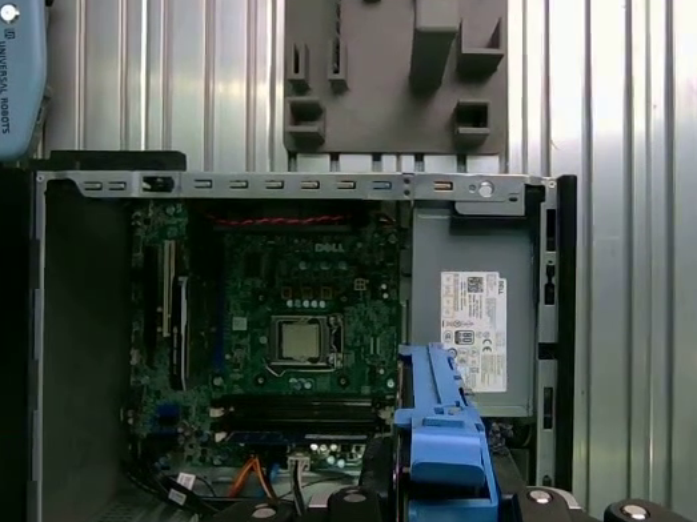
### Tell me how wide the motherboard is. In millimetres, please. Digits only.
242

